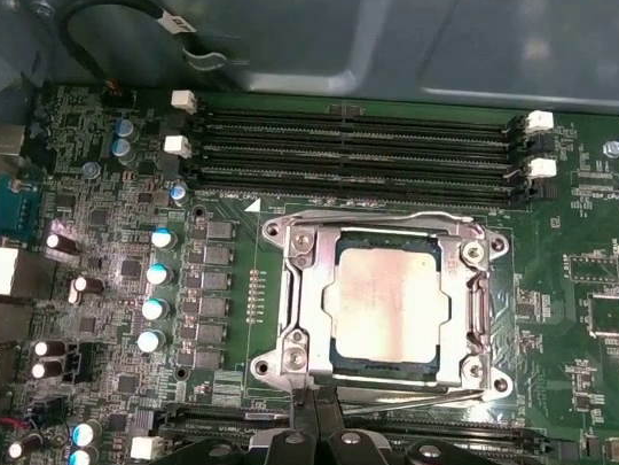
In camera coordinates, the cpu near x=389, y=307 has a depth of 179mm.
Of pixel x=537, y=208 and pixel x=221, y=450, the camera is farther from pixel x=537, y=208.
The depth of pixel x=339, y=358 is 176mm.
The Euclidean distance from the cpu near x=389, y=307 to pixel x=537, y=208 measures 79mm.
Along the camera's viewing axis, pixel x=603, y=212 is 200mm out.
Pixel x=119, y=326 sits 181mm from the camera.
